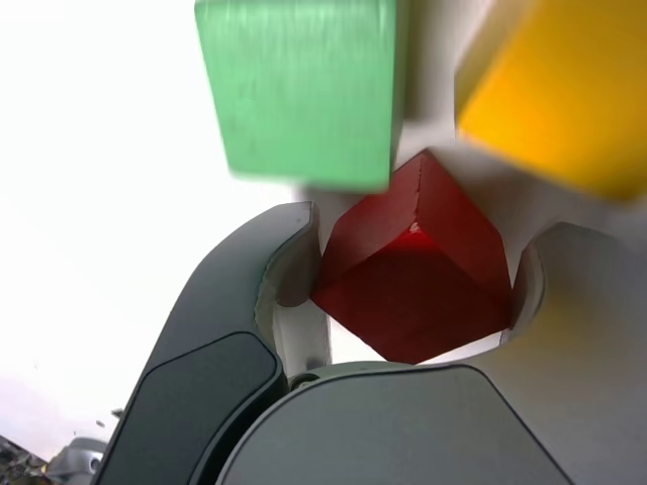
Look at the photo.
Question: Pushing the red cube at [414, 278] away from the green cube at [306, 73]: right or left, camera view?
[A] left
[B] right
Answer: B

Question: Reading the scene right to left like a line of text, which comes first, the green cube at [306, 73] or the red cube at [414, 278]?
[A] the green cube
[B] the red cube
Answer: B

Question: Moving the red cube at [414, 278] and the yellow cube at [551, 76] only sideways so that one eclipses the other as seen from the camera, which gets eclipsed, the yellow cube at [551, 76] or the red cube at [414, 278]?
[A] the yellow cube
[B] the red cube
Answer: B

Question: Where would you grab the yellow cube at [551, 76], its left or right side, to pull it in toward the middle of the image?
[A] left
[B] right
Answer: A

Question: If someone looks at a mirrored copy of this photo, which side, right or left, should they search for the yellow cube at [551, 76]?
[A] left
[B] right
Answer: A

